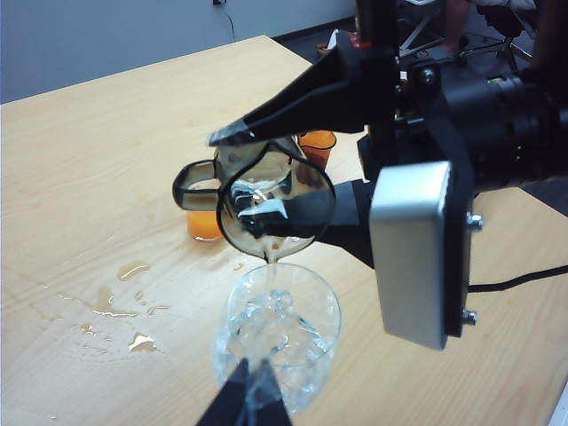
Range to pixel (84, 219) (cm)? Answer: 49.3 centimetres.
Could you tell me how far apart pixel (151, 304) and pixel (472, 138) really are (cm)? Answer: 36.1 centimetres.
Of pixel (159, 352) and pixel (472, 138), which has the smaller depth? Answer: Pixel (472, 138).
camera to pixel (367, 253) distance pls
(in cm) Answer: 21.9 centimetres.
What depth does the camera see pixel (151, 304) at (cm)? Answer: 43.0 centimetres.
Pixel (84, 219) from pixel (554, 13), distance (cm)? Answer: 49.5 centimetres.
